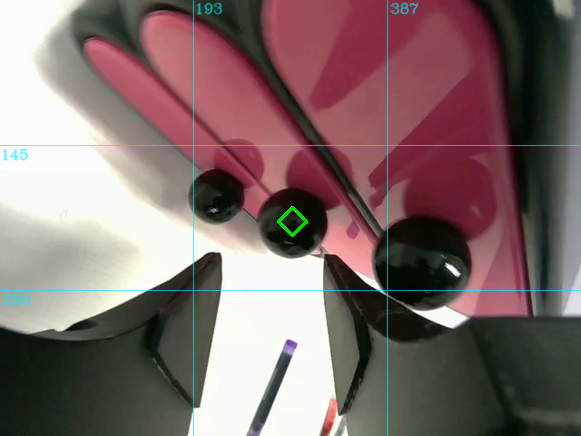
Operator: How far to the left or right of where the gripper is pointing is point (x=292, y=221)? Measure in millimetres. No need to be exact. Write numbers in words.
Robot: right by nine millimetres
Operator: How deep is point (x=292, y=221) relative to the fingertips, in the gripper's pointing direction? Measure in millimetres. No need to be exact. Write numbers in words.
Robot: nine millimetres
